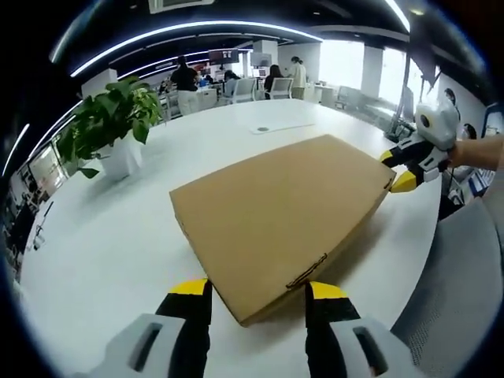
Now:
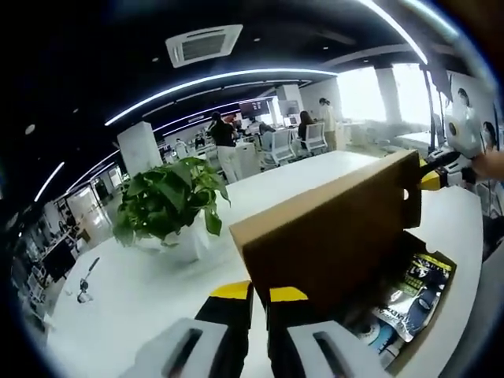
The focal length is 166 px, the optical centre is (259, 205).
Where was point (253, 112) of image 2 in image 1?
[222, 60]
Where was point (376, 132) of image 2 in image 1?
[348, 99]
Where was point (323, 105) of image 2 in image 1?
[295, 63]
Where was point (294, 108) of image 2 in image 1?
[267, 61]
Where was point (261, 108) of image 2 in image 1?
[231, 57]
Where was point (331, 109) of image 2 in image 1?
[303, 68]
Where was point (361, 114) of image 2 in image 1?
[337, 81]
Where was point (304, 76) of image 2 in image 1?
[286, 35]
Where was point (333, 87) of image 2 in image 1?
[315, 52]
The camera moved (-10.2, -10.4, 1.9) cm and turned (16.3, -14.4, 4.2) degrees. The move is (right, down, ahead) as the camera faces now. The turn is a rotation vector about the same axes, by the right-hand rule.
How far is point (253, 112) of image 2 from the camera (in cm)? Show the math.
Same point in image 1: (222, 60)
Lens distortion: too large to triangulate
Depth ≈ 288.5 cm
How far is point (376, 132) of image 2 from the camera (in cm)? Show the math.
Same point in image 1: (348, 99)
Lens distortion: too large to triangulate
Depth ≈ 316.4 cm
